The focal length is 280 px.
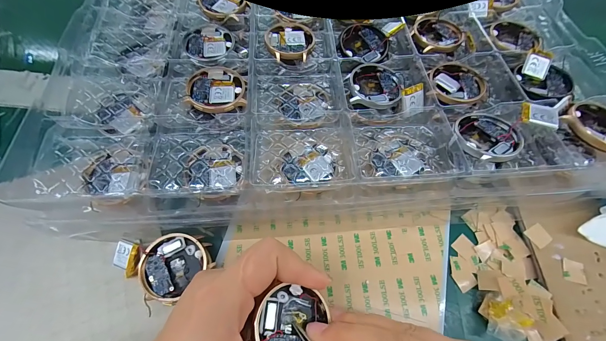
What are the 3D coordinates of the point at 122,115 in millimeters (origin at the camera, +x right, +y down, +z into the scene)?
(-142, -43, 220)

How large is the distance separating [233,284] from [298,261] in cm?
3.6

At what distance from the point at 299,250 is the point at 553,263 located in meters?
0.187

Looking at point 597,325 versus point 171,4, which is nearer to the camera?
point 597,325

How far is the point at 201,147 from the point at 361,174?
11.3 cm

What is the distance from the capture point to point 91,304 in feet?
0.637

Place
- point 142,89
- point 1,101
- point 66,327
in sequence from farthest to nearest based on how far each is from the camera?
point 1,101, point 142,89, point 66,327

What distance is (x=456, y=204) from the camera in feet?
0.759

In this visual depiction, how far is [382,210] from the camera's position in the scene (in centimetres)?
23.1

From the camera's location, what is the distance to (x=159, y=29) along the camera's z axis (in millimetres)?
263

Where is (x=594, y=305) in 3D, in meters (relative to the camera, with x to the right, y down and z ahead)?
(0.204, 0.094, 0.196)

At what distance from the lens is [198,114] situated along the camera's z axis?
0.713ft

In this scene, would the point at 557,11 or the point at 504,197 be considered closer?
the point at 504,197

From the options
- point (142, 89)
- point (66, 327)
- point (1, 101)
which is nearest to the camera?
point (66, 327)

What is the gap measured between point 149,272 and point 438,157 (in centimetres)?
21.5

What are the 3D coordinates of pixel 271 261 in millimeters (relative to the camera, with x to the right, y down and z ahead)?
(-17, 47, 146)

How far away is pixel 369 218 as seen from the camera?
0.228 metres

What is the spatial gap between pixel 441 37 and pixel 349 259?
221 millimetres

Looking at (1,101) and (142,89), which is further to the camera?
(1,101)

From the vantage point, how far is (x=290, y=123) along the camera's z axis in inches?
8.53

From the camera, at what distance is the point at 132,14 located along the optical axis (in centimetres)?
26.5

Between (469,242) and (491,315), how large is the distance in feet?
0.171

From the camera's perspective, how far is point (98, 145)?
0.650 ft
